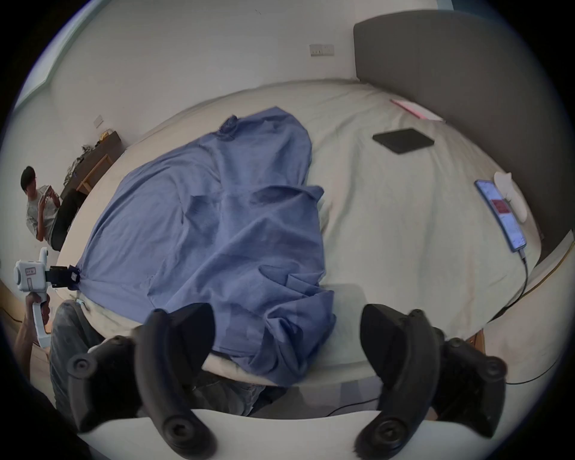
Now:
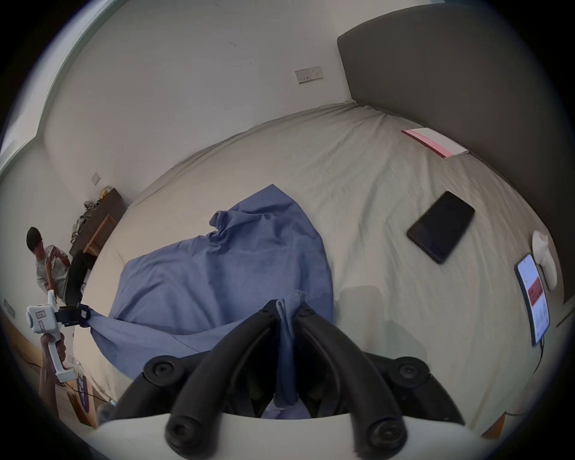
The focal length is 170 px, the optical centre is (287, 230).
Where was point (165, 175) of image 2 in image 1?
[169, 119]
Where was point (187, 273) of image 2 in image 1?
[193, 154]
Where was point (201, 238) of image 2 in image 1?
[211, 133]
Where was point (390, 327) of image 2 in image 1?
[355, 172]
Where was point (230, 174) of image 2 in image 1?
[238, 109]
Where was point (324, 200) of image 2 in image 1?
[313, 118]
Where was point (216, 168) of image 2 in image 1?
[224, 107]
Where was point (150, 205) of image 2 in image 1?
[154, 138]
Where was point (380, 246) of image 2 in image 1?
[350, 138]
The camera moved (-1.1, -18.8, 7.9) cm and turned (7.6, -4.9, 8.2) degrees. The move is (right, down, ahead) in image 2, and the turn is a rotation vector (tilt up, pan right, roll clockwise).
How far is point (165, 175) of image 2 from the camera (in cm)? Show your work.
Same point in image 1: (169, 119)
Lens distortion: too large to triangulate
Estimated depth ≈ 105.7 cm
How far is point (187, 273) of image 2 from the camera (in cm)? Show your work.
Same point in image 1: (193, 154)
Lens distortion: too large to triangulate
Estimated depth ≈ 29.6 cm
